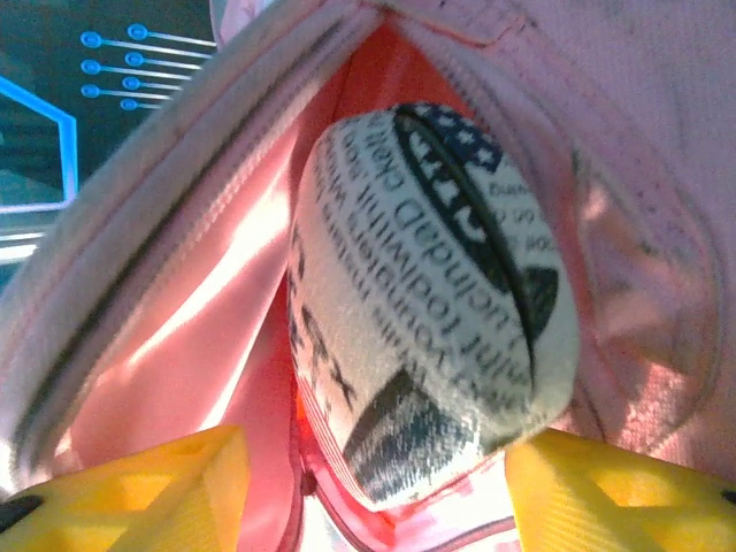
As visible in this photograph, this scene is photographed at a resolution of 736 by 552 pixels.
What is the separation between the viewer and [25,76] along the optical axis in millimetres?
445

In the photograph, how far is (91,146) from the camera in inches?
22.59

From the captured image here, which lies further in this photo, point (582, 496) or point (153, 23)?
point (153, 23)

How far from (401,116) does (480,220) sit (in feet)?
0.084

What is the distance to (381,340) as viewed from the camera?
0.261 ft

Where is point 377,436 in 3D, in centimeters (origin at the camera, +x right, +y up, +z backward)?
(0.2, -3.0, -8.6)

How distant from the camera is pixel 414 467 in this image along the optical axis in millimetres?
82

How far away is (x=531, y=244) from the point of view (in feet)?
0.240

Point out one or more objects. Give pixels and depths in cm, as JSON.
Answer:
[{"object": "ball", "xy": [424, 298], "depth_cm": 7.3}]

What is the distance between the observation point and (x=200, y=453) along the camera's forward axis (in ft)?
0.252

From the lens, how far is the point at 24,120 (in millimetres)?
498

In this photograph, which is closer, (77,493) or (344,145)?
(77,493)

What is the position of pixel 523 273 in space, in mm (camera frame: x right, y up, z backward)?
(25, 1, -72)

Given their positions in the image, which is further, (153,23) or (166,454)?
(153,23)

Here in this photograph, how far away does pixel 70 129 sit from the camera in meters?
0.533

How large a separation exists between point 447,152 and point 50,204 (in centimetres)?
77.0

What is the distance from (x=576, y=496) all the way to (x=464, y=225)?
0.043 m

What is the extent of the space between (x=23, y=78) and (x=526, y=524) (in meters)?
0.580
